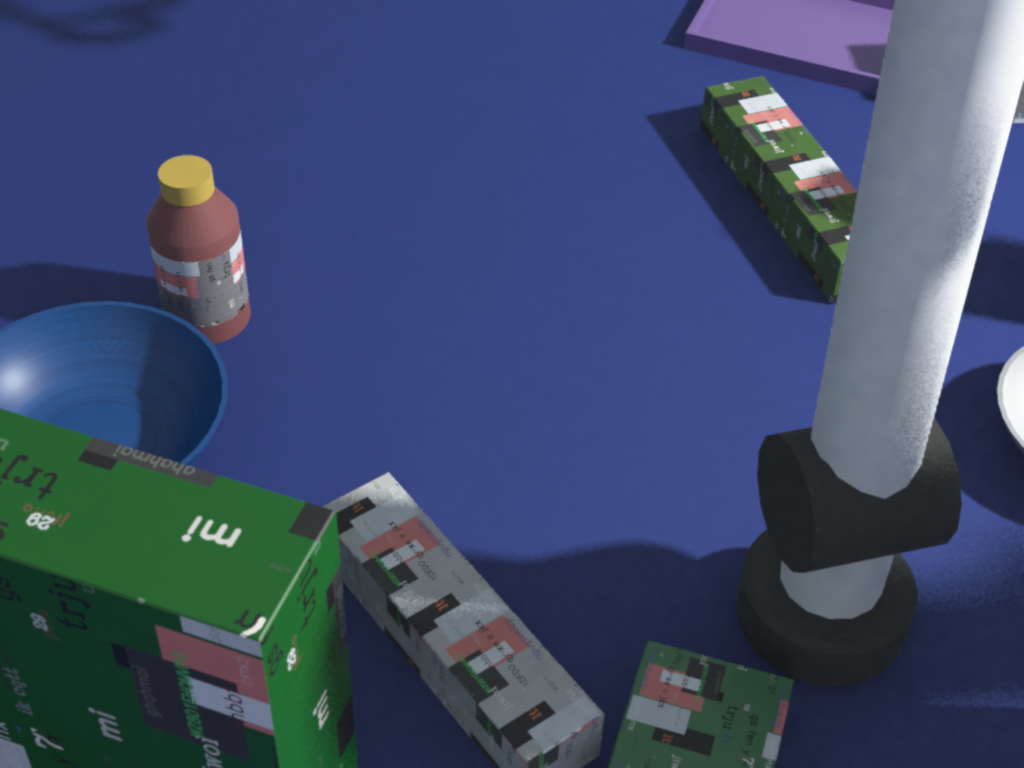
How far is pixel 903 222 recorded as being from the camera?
1.980 ft

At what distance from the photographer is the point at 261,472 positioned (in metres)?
0.869

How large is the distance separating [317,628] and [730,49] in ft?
2.325

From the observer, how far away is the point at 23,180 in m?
1.045

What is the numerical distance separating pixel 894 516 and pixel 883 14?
2.052ft

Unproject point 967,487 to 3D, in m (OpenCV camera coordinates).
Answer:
(0.257, 0.058, 0.875)

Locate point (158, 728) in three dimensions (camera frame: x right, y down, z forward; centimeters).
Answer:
(-13.7, 13.3, 60.1)

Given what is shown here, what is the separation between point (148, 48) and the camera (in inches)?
45.57

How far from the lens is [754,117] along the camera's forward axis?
105.7cm

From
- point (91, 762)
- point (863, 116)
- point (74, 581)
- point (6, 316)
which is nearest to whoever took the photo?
point (74, 581)

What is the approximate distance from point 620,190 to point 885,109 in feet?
1.554

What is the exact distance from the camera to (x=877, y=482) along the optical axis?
0.696m

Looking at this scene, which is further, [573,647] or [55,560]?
[573,647]

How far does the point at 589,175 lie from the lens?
1.065 metres

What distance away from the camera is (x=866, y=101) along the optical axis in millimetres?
1134

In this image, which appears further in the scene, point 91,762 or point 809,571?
point 809,571

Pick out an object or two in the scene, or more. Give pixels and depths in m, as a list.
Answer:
- tray (798, 37): 1.185 m
- box (461, 634): 0.751 m

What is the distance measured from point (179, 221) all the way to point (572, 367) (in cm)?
24.6
